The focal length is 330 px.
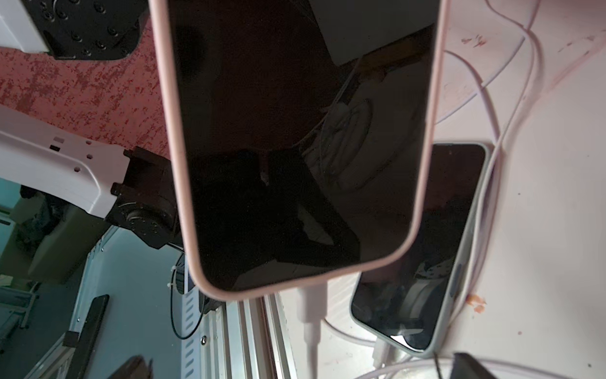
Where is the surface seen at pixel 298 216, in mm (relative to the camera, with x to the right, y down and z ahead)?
(-1, 7, 96)

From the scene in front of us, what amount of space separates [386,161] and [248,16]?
0.053m

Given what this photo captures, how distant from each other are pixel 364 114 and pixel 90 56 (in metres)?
0.204

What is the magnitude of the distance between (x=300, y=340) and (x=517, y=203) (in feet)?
0.657

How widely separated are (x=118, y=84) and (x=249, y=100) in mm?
640

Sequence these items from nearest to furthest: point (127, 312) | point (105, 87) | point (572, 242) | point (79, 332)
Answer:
point (572, 242)
point (127, 312)
point (105, 87)
point (79, 332)

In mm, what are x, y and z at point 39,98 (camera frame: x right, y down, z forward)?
(-484, -156, 585)

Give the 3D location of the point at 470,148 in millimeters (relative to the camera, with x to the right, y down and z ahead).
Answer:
(124, -28, 247)

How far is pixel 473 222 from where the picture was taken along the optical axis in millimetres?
226

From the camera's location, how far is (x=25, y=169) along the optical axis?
0.968ft

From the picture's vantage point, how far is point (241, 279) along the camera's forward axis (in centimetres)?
9.2

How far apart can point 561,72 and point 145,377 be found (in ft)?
0.968

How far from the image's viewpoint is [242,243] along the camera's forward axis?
9.1cm

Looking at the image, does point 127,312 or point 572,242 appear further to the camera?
point 127,312

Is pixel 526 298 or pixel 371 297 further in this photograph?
pixel 371 297

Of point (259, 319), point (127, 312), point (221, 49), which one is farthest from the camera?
point (127, 312)

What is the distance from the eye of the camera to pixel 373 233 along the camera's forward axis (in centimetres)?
10.4

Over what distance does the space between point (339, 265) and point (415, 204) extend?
0.099ft

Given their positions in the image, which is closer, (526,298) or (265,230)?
(265,230)

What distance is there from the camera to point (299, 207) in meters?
0.096

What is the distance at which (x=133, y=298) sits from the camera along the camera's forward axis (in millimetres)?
573

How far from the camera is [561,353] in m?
0.177

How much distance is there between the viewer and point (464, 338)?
0.688ft
